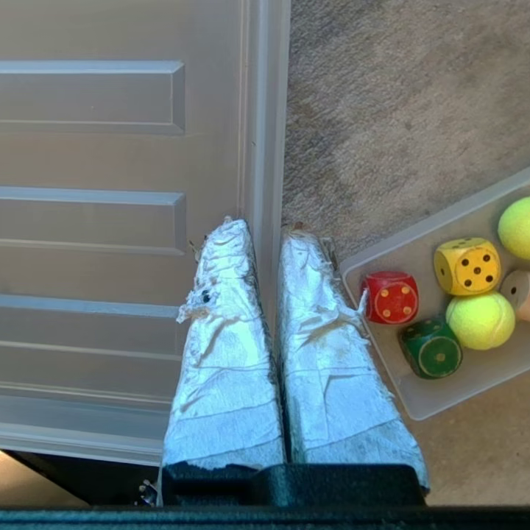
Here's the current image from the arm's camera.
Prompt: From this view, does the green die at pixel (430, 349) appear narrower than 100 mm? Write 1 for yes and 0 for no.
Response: 1

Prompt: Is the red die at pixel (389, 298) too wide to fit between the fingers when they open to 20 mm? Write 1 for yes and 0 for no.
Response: 1

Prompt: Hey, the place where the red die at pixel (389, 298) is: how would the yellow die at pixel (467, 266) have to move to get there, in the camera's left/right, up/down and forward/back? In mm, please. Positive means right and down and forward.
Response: [-75, 32, 8]

